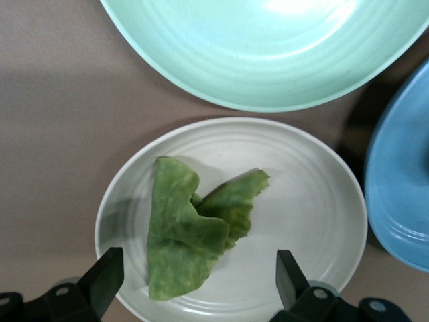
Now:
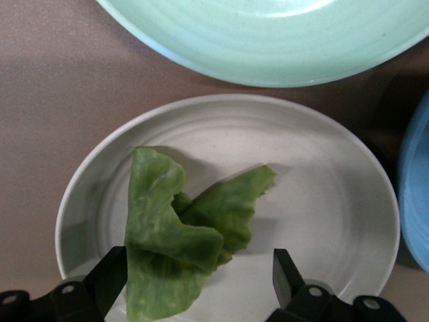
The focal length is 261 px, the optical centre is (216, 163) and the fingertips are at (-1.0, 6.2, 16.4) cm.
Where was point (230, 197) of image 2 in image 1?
[233, 195]
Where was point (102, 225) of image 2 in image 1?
[129, 219]
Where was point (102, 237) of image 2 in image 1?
[128, 229]
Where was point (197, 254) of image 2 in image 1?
[209, 241]
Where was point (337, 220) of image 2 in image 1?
[320, 213]
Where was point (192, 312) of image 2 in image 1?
[200, 294]
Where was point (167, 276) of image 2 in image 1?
[183, 260]
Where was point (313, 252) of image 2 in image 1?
[301, 241]
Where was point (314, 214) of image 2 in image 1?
[301, 208]
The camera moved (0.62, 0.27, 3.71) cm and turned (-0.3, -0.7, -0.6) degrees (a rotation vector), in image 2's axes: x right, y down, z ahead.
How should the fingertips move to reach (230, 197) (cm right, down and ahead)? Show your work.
Same point in image 1: (233, 195)
Lens distortion: small
Corrected for the turn = (233, 195) rotated by (0.3, 0.7, 0.6) degrees = (236, 194)
Parallax in x = 236 - 230 = 6 px, too small to triangulate
Estimated depth ≈ 14.5 cm
Right of the camera = (x - centre x) · depth / focal length = (230 - 216) · 14.5 / 261 = 0.8 cm
Down from the camera = (y - centre y) · depth / focal length = (197 - 163) · 14.5 / 261 = 1.9 cm
Offset = (right, down, depth) - fingertips = (0.8, 1.9, 14.5) - (-1.0, 6.2, 16.4) = (1.8, -4.3, -1.9) cm
Would the fingertips close on that exact spot? no
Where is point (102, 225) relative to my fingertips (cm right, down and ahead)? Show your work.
Same point in image 1: (129, 219)
Lens distortion: small
Corrected for the turn = (129, 219) rotated by (0.3, 0.7, 0.6) degrees = (132, 216)
Parallax in x = 132 - 102 = 30 px
Pixels from centre = 132 - 216 = -84 px
Depth = (focal length · move right - pixels from centre · move ahead) / parallax = (261 · 0.62 - (-84) · 3.71) / 30 = (161.82 - (-311.64)) / 30 = 473.46 / 30 = 15.8 cm
Right of the camera = (x - centre x) · depth / focal length = (102 - 216) · 15.8 / 261 = -6.9 cm
Down from the camera = (y - centre y) · depth / focal length = (225 - 163) · 15.8 / 261 = 3.8 cm
Offset = (right, down, depth) - fingertips = (-6.9, 3.8, 15.8) - (-1.0, 6.2, 16.4) = (-5.9, -2.4, -0.6) cm
Would the fingertips close on that exact spot? no
